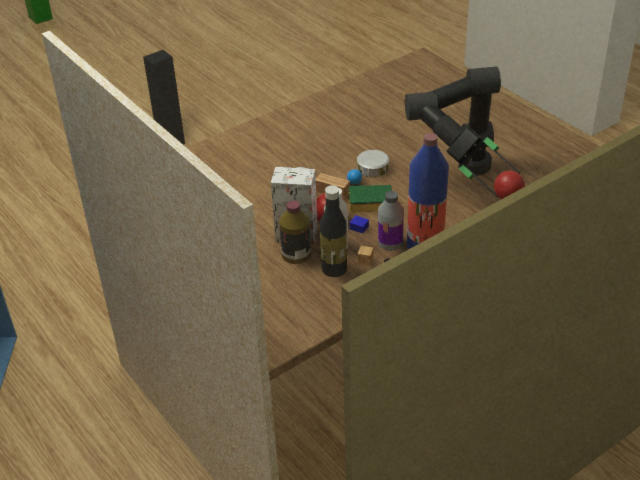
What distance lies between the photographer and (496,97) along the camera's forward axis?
9.240 ft

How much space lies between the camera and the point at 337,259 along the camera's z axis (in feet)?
7.240

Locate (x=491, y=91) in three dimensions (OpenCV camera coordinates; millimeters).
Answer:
(419, -363, 2366)

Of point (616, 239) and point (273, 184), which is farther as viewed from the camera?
point (273, 184)

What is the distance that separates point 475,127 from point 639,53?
7.240ft

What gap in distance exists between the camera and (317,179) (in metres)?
2.466

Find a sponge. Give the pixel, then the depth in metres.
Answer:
(367, 197), 2.415 metres

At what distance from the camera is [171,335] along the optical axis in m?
2.396

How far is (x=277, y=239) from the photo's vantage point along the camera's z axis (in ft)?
7.666

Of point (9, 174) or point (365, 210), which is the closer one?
point (365, 210)

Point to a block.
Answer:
(332, 180)

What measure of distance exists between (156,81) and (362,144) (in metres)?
1.268

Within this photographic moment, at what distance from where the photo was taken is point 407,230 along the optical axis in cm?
228.5

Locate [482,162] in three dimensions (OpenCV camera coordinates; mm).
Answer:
(422, -201, 2511)

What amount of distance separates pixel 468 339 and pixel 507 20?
238.8 cm

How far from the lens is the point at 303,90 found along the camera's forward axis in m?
4.167

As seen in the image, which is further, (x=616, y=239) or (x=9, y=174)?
(x=9, y=174)

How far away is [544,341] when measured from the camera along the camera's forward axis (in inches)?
81.79

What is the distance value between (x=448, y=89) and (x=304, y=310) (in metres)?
0.656
